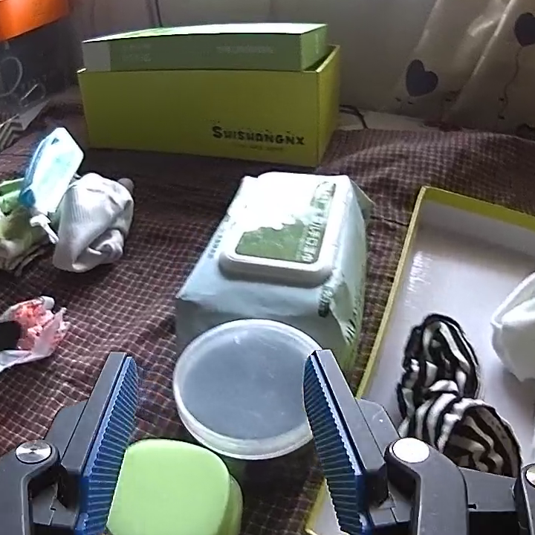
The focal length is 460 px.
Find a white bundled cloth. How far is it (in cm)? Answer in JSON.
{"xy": [96, 208], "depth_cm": 34.2}
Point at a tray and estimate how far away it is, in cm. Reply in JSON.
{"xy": [467, 252], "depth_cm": 32.0}
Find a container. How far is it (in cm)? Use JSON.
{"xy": [240, 376], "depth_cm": 19.7}
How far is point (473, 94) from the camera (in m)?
0.483
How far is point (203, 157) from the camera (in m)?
0.474
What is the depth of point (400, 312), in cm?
28.1
